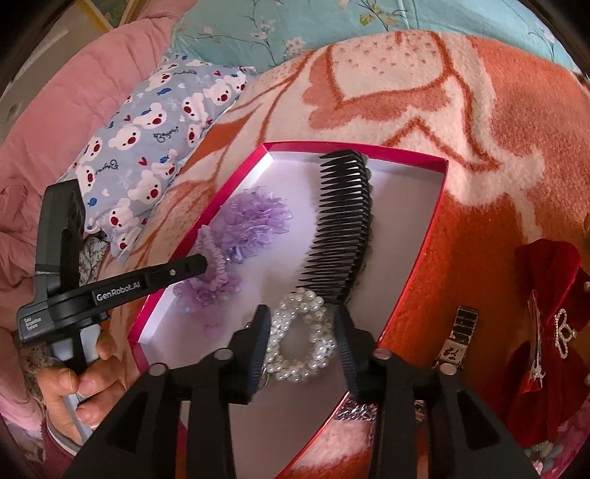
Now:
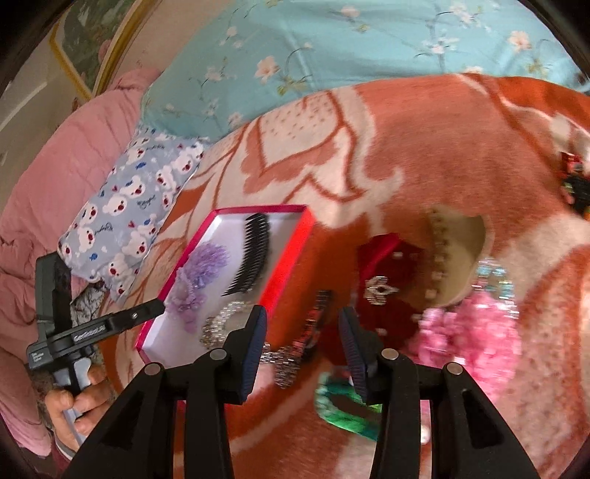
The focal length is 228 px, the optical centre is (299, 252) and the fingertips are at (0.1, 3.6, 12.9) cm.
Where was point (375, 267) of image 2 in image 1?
[564, 297]
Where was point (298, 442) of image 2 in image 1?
out of view
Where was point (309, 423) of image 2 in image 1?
out of view
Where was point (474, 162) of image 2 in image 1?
out of view
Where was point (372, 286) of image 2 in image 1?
[558, 325]
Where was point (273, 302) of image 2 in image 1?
[393, 314]
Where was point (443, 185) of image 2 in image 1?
[587, 193]
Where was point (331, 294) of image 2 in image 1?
[477, 316]
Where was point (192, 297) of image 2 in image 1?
[221, 281]
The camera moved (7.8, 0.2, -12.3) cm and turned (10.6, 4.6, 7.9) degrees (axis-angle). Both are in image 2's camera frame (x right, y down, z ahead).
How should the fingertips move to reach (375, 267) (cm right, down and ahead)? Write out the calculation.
Match in image 1: (564, 297)
Lens distortion: too large to triangulate
Depth by eye ≈ 18.9 cm
Right of the camera ≈ 6.5 cm
Down from the camera ≈ 1.3 cm
From the fingertips = (right, down, depth) − fingertips = (6.5, 1.3, 18.9) − (0.1, 3.6, 12.9) = (6.4, -2.3, 6.0) cm
Would closing now pinch that exact spot? no
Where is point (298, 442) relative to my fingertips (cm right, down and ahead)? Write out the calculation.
Match in image 1: out of view, so can't triangulate
Depth by eye ≈ 13.3 cm
Right of the camera ≈ -0.1 cm
Down from the camera ≈ 14.9 cm
From the fingertips = (right, down, depth) − fingertips = (-0.1, 14.9, 13.3) − (0.1, 3.6, 12.9) = (-0.2, 11.3, 0.4) cm
Would closing now pinch that exact spot? no
